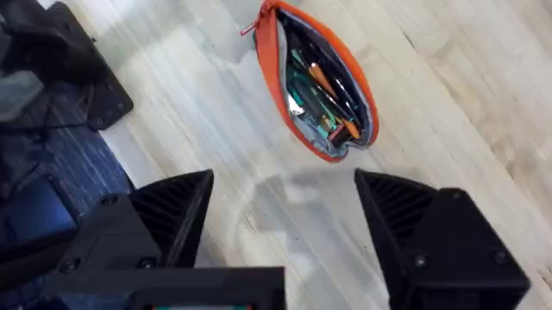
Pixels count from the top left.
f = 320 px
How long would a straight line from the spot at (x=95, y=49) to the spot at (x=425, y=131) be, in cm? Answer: Approx. 50.2 cm
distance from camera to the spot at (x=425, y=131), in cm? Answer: Approx. 43.7 cm
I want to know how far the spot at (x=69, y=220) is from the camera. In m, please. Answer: Approx. 1.411 m
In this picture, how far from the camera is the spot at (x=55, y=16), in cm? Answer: Approx. 47.7 cm
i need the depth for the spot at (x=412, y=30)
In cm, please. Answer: Approx. 43.8 cm
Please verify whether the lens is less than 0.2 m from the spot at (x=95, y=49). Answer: No
